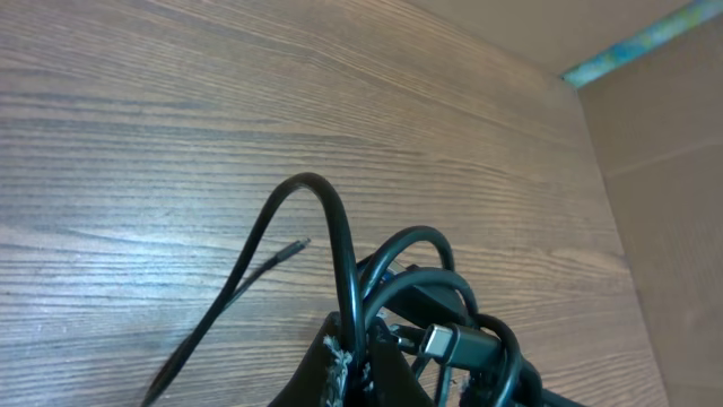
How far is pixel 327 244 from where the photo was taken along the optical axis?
1.169ft

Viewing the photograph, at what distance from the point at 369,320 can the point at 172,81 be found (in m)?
0.32

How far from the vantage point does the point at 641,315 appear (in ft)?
2.16

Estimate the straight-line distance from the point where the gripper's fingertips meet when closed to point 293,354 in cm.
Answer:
24.0

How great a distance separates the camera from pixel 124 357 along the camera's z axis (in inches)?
9.74

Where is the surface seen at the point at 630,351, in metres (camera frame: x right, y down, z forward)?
(0.446, 0.244, 0.604)

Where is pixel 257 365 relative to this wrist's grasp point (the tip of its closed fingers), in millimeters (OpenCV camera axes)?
(-83, 95, 196)

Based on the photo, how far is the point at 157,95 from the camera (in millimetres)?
311

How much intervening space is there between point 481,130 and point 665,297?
17.83 inches

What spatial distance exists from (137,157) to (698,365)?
84.2 centimetres

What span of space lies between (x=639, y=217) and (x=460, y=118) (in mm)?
430

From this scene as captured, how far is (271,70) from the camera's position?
38.1 centimetres

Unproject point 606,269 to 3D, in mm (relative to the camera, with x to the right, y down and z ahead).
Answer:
(427, 115, 639)

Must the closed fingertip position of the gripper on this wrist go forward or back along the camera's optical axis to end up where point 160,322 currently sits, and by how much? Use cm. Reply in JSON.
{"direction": "forward", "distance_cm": 16.9}

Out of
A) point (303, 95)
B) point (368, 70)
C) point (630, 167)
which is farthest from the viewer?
point (630, 167)

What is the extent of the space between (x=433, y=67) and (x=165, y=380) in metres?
0.49

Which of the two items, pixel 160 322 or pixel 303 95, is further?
pixel 303 95

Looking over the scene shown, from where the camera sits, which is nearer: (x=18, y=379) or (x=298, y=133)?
(x=18, y=379)

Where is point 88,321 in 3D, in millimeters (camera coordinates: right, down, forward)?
(-183, 79, 243)

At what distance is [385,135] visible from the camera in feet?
1.45

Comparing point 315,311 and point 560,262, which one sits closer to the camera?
point 315,311

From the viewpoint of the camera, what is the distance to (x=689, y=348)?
0.60 meters

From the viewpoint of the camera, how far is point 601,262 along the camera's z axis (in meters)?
0.64

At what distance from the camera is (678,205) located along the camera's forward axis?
633 mm

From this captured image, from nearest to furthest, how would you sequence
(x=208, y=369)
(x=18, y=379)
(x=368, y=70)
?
(x=18, y=379) → (x=208, y=369) → (x=368, y=70)

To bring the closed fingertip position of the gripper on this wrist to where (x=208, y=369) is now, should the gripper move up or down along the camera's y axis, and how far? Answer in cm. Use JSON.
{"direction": "down", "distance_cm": 9.0}

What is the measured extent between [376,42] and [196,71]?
245 millimetres
